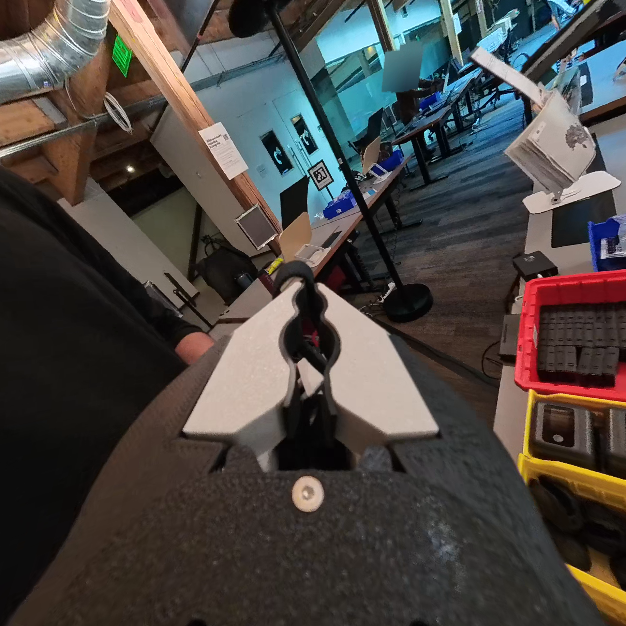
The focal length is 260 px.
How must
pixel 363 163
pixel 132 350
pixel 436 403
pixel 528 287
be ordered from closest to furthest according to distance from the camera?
pixel 436 403
pixel 132 350
pixel 528 287
pixel 363 163

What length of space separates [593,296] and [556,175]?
447 millimetres

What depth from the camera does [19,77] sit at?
5.892ft

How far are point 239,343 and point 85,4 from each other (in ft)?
9.368

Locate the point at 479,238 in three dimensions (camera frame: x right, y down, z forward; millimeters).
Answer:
(1441, -649, 2279)

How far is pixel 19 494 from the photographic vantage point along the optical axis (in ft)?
0.610

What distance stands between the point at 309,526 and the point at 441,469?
0.031 meters

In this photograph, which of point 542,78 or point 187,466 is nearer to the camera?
point 187,466

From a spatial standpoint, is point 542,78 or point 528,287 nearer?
point 528,287

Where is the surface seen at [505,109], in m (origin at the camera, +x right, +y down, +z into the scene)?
(3.433, -3.631, 4.690)

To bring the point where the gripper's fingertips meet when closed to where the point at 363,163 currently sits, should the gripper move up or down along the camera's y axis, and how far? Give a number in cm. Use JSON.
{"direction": "up", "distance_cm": 135.4}

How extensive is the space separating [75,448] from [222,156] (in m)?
2.806

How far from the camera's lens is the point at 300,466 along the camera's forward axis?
0.763ft

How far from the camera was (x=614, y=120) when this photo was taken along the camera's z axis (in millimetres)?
1130

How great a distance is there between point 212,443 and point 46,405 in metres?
0.252

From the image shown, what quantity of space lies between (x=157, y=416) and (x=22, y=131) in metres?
4.818

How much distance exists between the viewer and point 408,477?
0.052 metres

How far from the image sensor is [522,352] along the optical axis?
18.00 inches

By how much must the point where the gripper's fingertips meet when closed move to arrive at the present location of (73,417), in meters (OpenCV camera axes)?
(-0.205, 0.105, 0.073)

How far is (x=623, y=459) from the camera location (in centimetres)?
30.0

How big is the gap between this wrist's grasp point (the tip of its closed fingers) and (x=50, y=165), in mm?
6503

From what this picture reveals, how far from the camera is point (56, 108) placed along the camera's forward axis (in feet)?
10.354

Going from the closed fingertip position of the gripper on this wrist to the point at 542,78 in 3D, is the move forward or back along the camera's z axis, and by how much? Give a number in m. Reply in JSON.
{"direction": "forward", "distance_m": 0.845}

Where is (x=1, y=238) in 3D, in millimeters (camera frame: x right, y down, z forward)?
(-289, -69, 244)

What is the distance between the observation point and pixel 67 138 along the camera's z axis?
140.70 inches

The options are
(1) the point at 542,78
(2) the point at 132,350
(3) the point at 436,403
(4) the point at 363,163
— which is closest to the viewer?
(3) the point at 436,403

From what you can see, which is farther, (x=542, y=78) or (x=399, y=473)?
(x=542, y=78)
